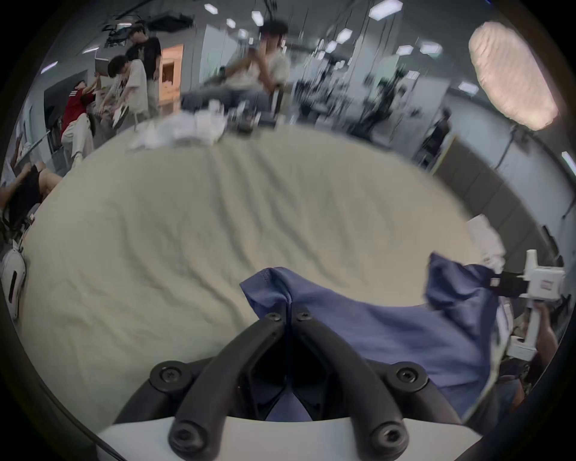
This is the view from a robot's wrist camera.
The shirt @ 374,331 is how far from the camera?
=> Approximately 15cm.
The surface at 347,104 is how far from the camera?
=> Approximately 300cm.
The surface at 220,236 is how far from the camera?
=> Approximately 23cm.
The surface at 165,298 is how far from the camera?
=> Approximately 15cm.
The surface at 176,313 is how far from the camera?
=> Approximately 15cm.
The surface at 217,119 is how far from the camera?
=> Approximately 46cm.
